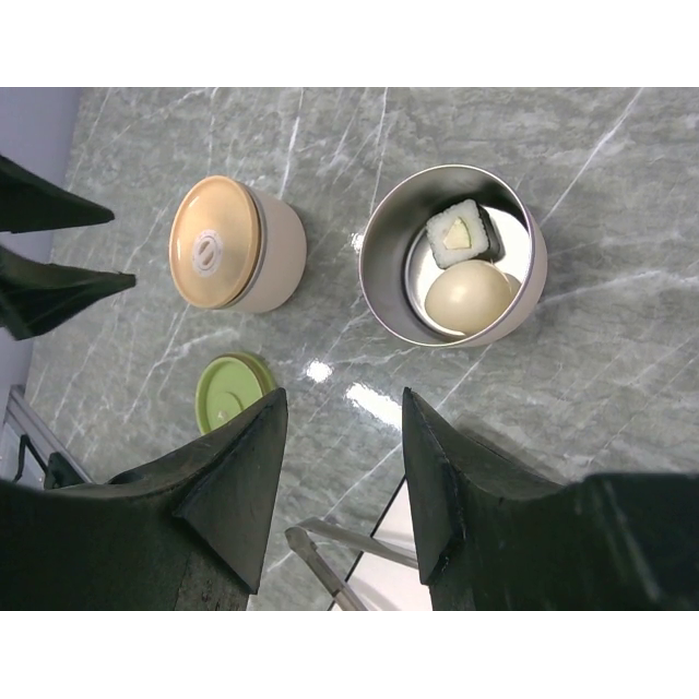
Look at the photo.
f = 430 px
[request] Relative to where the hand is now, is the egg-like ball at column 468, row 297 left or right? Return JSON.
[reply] {"answer": "right"}
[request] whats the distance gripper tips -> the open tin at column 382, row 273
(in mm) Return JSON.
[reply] {"answer_mm": 188}
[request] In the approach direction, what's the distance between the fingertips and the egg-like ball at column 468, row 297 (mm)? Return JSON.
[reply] {"answer_mm": 123}
